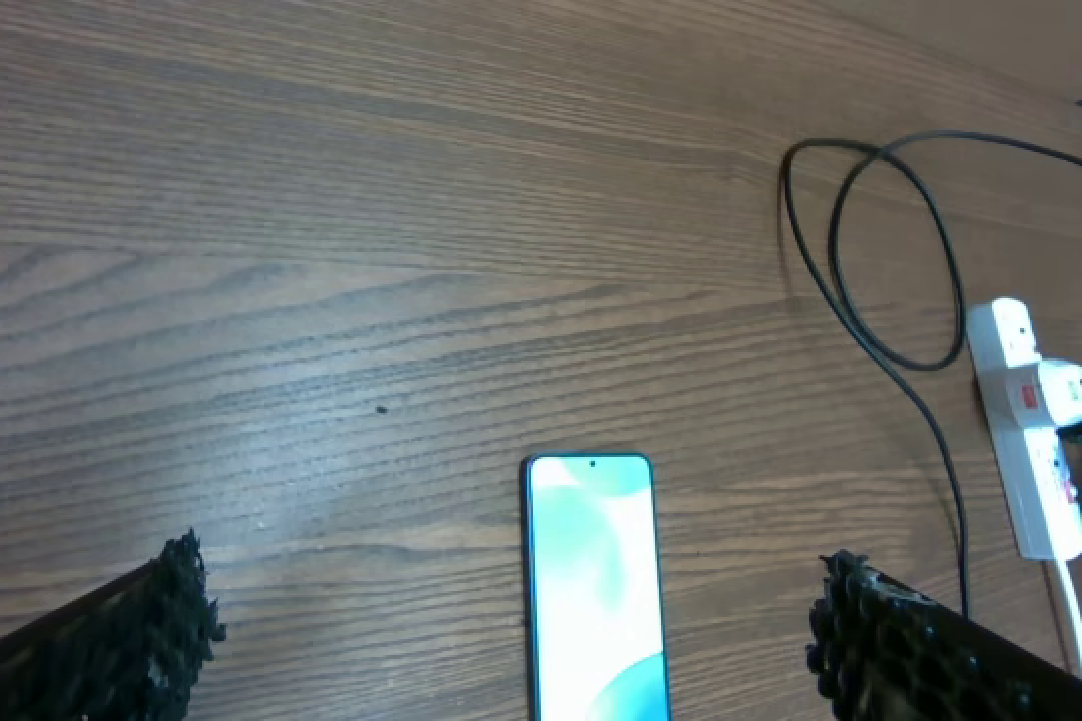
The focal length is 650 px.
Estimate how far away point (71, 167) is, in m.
0.255
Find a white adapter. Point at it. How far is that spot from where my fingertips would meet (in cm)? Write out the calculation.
Where the fingertips would meet: pixel (515, 593), depth ≈ 9.5 cm
White adapter: pixel (1030, 387), depth ≈ 48.1 cm
Ahead = object depth − fingertip depth = 48.1 − 9.5 = 38.6 cm
Right of the fingertips ≈ 38.1 cm
Down from the fingertips ≈ -1.5 cm
Total distance = √(ahead² + right² + down²) = √(38.6² + 38.1² + (-1.5)²) = 54.3 cm
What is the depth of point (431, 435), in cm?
30.2
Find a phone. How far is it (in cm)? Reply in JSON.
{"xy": [598, 659], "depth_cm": 31.1}
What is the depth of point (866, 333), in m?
0.468
